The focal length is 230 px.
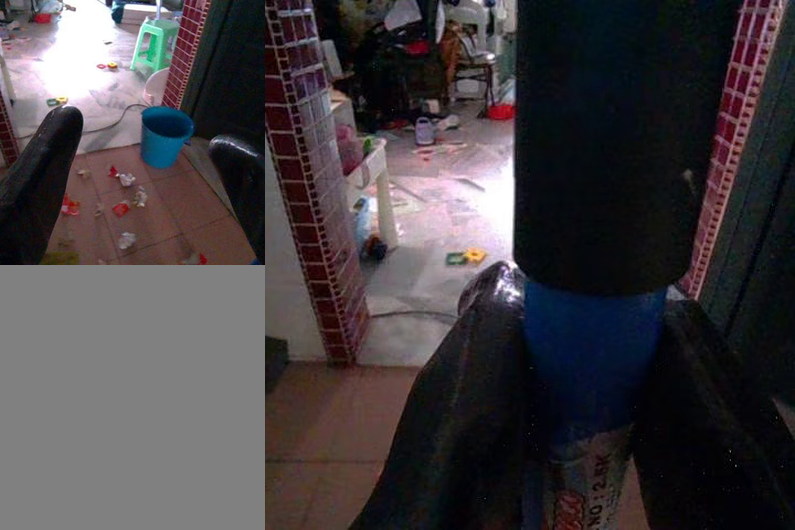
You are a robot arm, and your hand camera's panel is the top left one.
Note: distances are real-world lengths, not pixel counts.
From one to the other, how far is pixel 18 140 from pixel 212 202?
3.262ft

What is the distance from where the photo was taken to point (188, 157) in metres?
1.29

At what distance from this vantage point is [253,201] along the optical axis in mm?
74

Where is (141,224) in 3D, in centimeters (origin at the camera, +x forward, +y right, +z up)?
(95.3, 3.6, -39.2)

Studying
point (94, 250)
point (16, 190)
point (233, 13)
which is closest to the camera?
point (16, 190)

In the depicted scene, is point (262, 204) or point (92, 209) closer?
point (262, 204)

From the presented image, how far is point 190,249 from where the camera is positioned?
2.945 ft

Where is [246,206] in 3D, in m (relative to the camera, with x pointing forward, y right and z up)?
(0.077, 0.039, -0.026)

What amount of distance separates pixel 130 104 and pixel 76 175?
0.73 m

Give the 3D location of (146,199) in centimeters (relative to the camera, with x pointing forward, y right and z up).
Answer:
(104.9, 6.6, -31.2)

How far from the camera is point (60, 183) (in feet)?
0.26

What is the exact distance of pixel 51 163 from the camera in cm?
6.9

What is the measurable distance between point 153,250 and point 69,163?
91.7 cm

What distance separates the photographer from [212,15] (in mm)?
1015

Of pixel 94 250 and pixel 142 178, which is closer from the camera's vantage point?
pixel 94 250

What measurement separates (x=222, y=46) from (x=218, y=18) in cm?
13.9

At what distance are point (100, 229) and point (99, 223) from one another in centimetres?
2.4

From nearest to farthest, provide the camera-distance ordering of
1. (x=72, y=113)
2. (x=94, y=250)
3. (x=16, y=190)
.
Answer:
(x=16, y=190) → (x=72, y=113) → (x=94, y=250)

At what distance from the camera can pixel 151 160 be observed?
1185 millimetres

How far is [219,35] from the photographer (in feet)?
3.57

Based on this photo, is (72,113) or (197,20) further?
(197,20)

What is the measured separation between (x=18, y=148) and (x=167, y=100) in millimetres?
890

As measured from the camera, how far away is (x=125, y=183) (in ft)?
3.52
